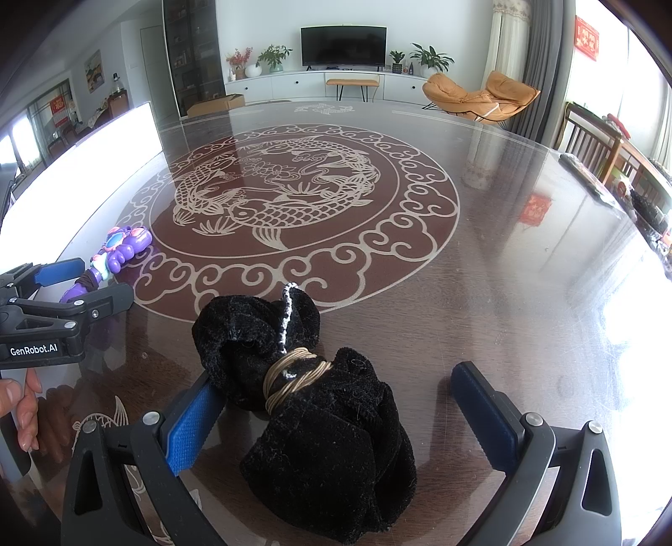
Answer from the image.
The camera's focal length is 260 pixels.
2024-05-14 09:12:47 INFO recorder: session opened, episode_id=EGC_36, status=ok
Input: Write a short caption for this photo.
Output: Grippers over a glossy table in a living room
Input: Distance, the desk at 504,260 to the black velvet pouch at 311,415? A rough figure will do. Reply in plain English.
Output: Best guess: 0.17 meters.
Input: Checking: how far is the desk at 504,260 from my camera right now? A rough figure will do. Reply in plain English.
Output: Looks like 0.16 meters.
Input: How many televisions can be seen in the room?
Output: There is one television.
Input: Estimate the distance from the camera to the black velvet pouch at 311,415. A rough figure will do. Reply in plain English.
Output: The black velvet pouch at 311,415 sits about 0.07 meters away.
Input: Where along the depth axis is the spot at pixel 428,103, counting from the camera? A rough figure will do. Reply in plain English.
Output: I'd say 2.04 meters.
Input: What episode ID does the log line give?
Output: The episode ID is EGC_36.
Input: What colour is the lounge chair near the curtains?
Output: Tan-orange
